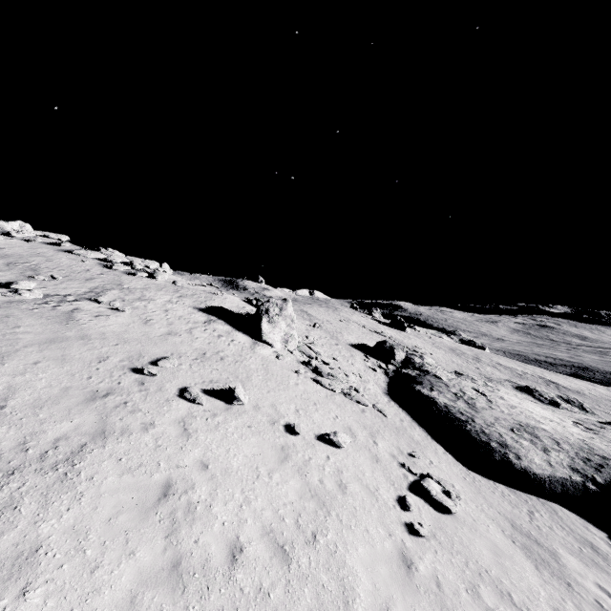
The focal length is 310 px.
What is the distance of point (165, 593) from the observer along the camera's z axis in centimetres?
505

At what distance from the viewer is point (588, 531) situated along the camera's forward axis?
40.4 feet

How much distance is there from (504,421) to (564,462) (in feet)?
10.8

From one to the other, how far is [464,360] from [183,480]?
4744 cm

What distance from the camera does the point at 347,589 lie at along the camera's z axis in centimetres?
628

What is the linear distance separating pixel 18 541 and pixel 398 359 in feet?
92.0

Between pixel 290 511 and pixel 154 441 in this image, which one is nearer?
pixel 290 511

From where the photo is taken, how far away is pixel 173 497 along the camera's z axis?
682cm

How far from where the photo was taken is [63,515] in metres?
5.69

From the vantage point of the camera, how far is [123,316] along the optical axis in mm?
15750

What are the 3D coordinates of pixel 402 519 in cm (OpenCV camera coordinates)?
(286, 633, 902)

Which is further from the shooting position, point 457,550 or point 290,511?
point 457,550

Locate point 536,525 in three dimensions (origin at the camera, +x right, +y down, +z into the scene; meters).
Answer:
(8.58, 8.19, 11.38)

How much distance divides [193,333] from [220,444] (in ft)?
27.8

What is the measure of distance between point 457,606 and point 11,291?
20.4m

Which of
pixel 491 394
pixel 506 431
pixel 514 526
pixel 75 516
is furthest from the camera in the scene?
pixel 491 394

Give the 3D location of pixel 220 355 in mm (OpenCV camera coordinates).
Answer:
(-4270, 2505, 15266)

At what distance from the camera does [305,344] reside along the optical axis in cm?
2178

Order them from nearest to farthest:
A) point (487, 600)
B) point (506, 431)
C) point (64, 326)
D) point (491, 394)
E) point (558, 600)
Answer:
point (487, 600) → point (558, 600) → point (64, 326) → point (506, 431) → point (491, 394)

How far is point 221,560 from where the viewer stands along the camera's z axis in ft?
19.2

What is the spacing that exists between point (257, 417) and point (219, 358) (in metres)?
4.64

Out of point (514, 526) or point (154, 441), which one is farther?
point (514, 526)

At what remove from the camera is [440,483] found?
11453mm
